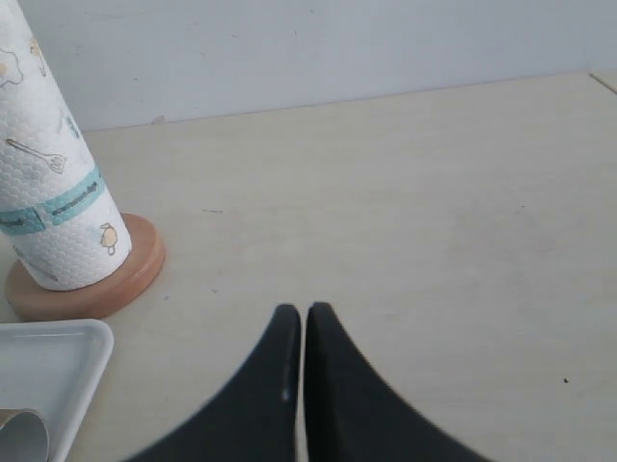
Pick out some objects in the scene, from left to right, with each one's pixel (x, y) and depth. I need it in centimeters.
1. brown paper towel holder: [31, 301]; 37.9 cm
2. white paper towel roll: [59, 216]; 33.6 cm

